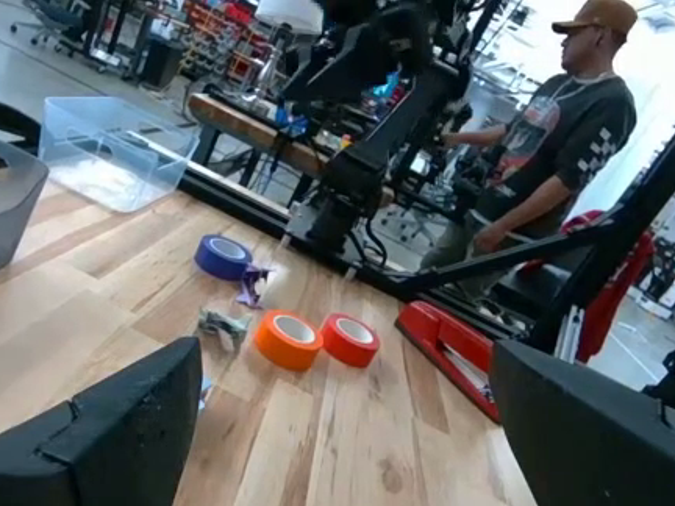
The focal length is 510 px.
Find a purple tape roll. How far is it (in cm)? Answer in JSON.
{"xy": [224, 256], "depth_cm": 55.3}
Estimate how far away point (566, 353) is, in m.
0.70
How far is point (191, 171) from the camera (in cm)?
80.9
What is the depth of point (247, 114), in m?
1.68
